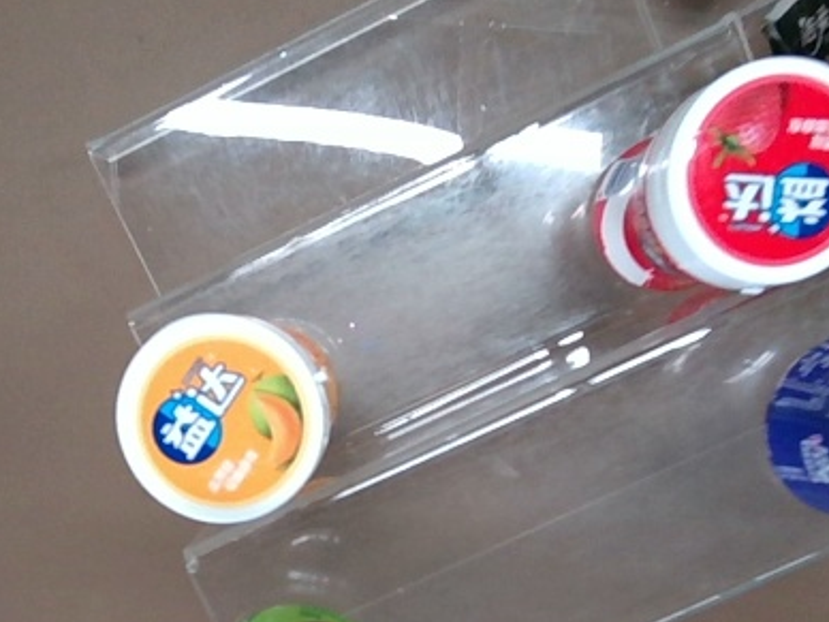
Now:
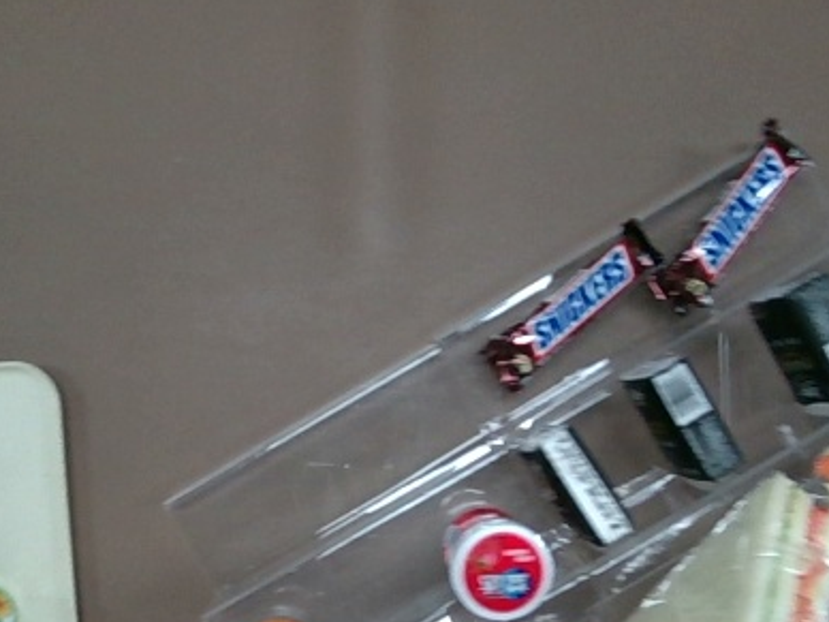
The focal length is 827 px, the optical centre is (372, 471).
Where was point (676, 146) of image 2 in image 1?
out of view
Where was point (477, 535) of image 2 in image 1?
[731, 86]
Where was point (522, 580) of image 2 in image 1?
[819, 193]
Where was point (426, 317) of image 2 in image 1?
out of view
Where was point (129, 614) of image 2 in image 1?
[19, 349]
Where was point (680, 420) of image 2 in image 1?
out of view
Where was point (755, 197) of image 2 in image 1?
out of view
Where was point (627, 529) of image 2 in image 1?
out of view
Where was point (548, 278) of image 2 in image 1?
out of view
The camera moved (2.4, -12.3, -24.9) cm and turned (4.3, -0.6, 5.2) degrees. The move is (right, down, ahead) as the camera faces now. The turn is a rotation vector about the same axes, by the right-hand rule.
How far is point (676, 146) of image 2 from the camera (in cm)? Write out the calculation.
In image 1: out of view, so can't triangulate
Estimated depth ≈ 59.7 cm
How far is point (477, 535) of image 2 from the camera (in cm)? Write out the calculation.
In image 1: (731, 86)
Lens distortion: small
With the camera's turn undone = (731, 86) rotated by (-4.3, 0.6, -5.2) degrees = (697, 128)
Disparity in y = 128 − 535 = -407 px
Pixels from centre = 128 − 471 = -343 px
Depth = (focal length × move down − pixels from centre × move ahead) ÷ disparity = (827 × (-12.3) − (-343) × (-24.9)) ÷ (-407) = (-10172.1 − 8540.7) ÷ (-407) = -18712.8 ÷ (-407) = 46.0 cm
